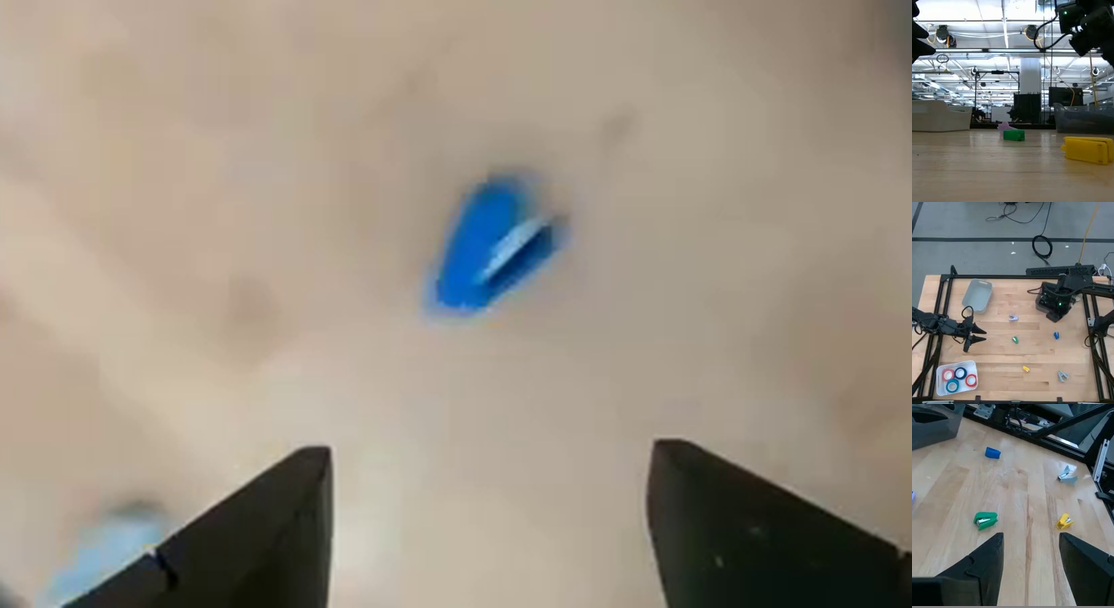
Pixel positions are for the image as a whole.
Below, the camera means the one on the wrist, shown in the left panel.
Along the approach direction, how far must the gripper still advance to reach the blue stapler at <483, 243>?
Still 0.138 metres.
